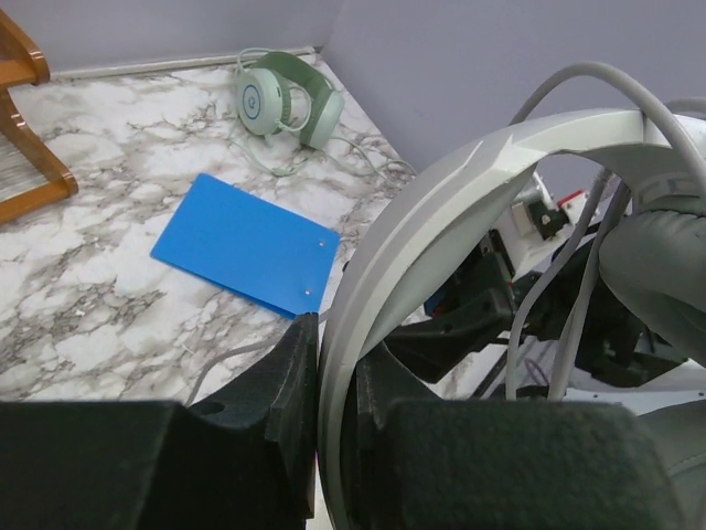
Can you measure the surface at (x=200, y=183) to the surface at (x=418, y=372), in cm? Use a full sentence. A straight line from the surface at (x=200, y=183) to the surface at (x=418, y=372) would be 43.8 centimetres long.
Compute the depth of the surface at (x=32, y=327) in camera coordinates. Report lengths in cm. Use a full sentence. The image puts the surface at (x=32, y=327) at a depth of 44.1 centimetres.
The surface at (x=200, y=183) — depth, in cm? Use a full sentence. The camera sees the surface at (x=200, y=183) at a depth of 62.0 centimetres.
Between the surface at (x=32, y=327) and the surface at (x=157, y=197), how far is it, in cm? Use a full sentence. The 3D distance between the surface at (x=157, y=197) and the surface at (x=32, y=327) comes to 21.9 centimetres.
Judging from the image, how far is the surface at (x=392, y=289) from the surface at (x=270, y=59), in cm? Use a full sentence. In the real scene, the surface at (x=392, y=289) and the surface at (x=270, y=59) are separated by 77.6 centimetres, point to point.
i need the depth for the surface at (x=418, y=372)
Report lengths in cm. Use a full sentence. The camera sees the surface at (x=418, y=372) at a depth of 34.8 centimetres.
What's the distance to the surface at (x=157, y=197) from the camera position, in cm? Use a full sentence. The estimated depth of the surface at (x=157, y=197) from the camera is 57.9 centimetres.
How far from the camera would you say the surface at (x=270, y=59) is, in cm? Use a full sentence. In this image, the depth of the surface at (x=270, y=59) is roughly 75.9 centimetres.
